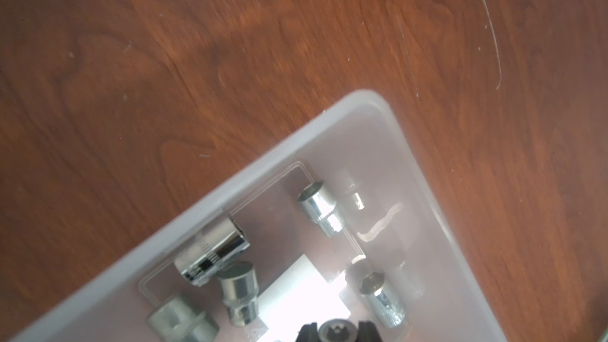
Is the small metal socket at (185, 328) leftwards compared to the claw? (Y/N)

Y

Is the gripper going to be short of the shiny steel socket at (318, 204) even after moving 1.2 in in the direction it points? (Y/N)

Y

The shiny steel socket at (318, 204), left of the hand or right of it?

Should be left.

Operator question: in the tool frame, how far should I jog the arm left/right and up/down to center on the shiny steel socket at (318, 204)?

Move 0.4 in to the left and 1.0 in up.

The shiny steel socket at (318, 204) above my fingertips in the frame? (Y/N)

Y.

